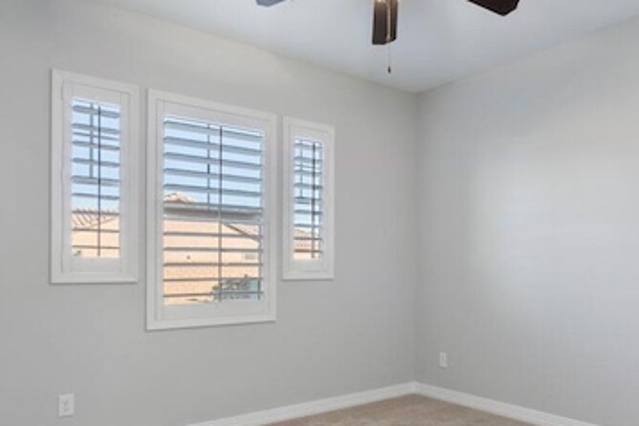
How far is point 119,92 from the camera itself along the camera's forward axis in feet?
11.8

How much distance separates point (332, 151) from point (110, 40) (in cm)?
174

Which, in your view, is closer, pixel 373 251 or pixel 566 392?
pixel 566 392

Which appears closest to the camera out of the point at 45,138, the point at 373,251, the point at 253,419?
the point at 45,138

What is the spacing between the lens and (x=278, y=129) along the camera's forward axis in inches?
168

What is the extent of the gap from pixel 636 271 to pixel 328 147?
2.42 m

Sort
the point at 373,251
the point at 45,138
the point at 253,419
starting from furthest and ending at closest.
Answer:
the point at 373,251, the point at 253,419, the point at 45,138

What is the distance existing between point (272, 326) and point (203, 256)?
29.8 inches

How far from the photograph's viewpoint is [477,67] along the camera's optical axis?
4.43 metres

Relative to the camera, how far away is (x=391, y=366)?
4761 mm

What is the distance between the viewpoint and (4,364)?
3110 millimetres

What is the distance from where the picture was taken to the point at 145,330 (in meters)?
3.57

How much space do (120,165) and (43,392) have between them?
1392mm

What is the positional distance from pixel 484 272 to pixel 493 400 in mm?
1013

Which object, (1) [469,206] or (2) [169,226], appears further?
(1) [469,206]

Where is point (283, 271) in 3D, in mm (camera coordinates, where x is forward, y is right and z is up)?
(4199, -258, -448)

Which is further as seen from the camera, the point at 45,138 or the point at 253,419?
the point at 253,419

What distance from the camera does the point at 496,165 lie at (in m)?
4.37

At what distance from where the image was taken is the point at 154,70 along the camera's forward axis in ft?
12.3

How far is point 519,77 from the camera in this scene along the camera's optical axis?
4220 millimetres

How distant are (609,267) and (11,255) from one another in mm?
3613

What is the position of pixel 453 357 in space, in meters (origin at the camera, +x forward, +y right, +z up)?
(4.57, 1.15, -1.24)

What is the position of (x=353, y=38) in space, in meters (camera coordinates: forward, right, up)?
(3.95, 0.25, 1.18)
